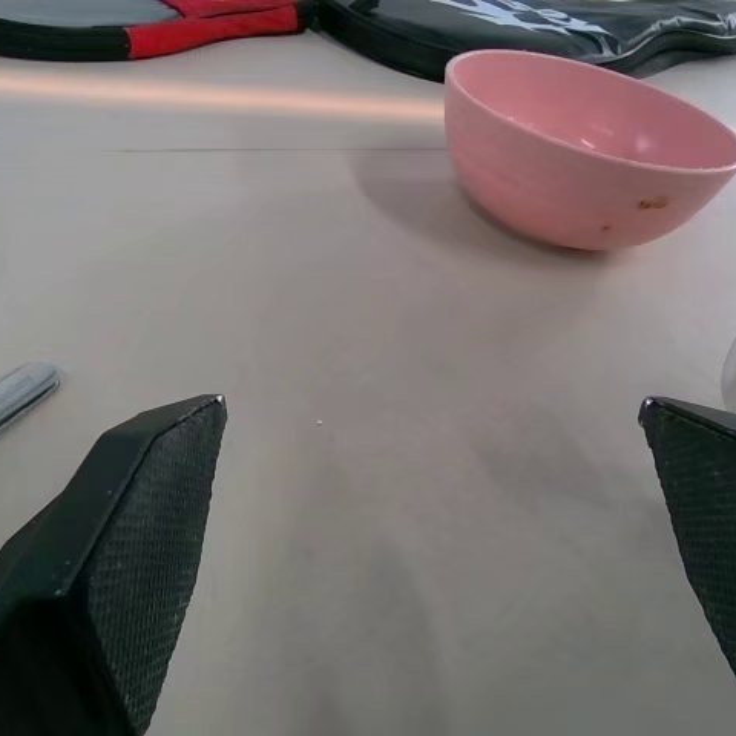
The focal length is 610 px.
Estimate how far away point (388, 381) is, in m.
0.19
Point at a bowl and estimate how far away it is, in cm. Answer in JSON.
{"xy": [583, 157], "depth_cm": 21.2}
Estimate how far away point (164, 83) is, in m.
0.33
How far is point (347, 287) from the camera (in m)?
0.22
